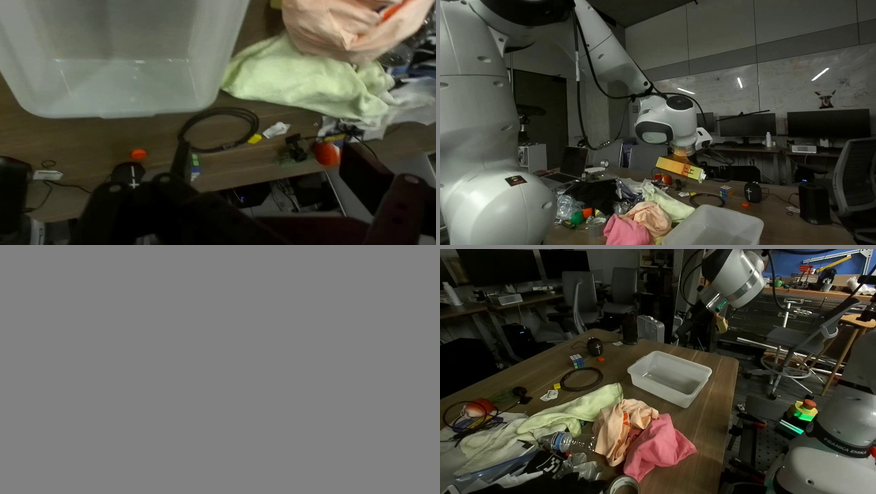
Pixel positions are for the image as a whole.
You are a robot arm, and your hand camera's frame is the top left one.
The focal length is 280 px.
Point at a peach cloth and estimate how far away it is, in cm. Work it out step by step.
Pixel: (334, 16)
Endpoints: (283, 19), (424, 19)
Apparent span = 424 - 283 = 141 px
Actual span ~ 20.2 cm
Depth = focal length * actual span / apparent span = 280 * 20.2 / 141 = 40.1 cm
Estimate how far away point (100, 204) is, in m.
0.098
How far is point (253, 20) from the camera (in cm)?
45.8
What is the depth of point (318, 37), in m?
0.410
